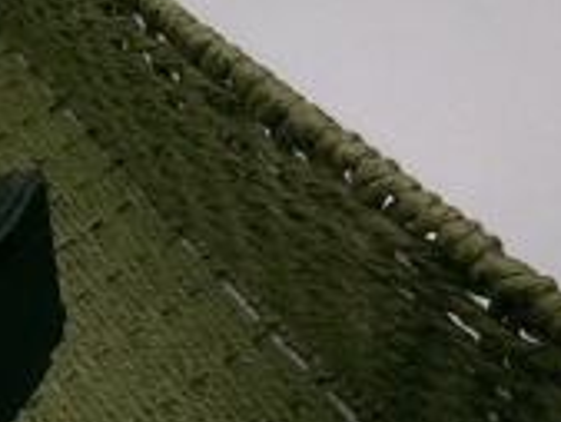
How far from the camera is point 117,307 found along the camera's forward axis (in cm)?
25.1

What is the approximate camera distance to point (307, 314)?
0.21m

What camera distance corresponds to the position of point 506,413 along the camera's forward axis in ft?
0.43

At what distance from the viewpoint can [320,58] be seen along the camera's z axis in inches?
12.88

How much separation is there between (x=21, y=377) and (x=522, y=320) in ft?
0.23

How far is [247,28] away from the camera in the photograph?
0.35m

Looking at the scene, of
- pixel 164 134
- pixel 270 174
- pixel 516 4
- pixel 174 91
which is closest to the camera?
pixel 270 174

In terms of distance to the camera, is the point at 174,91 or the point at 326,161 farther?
the point at 174,91

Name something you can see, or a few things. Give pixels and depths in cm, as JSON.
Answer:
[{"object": "basket wall", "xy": [433, 234], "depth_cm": 11.7}]

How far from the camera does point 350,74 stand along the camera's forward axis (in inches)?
12.47

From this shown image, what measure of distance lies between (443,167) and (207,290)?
3.98 inches

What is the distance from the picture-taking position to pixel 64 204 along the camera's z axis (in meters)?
0.29

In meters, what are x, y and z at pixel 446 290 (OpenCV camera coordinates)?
(0.029, 0.014, 0.123)

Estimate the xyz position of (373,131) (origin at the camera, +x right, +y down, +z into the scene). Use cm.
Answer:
(3.9, -3.3, 29.3)

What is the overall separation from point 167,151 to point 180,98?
4.2cm

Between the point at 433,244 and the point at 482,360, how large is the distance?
0.084 feet

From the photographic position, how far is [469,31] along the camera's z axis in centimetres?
32.7

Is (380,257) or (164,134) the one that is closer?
(380,257)
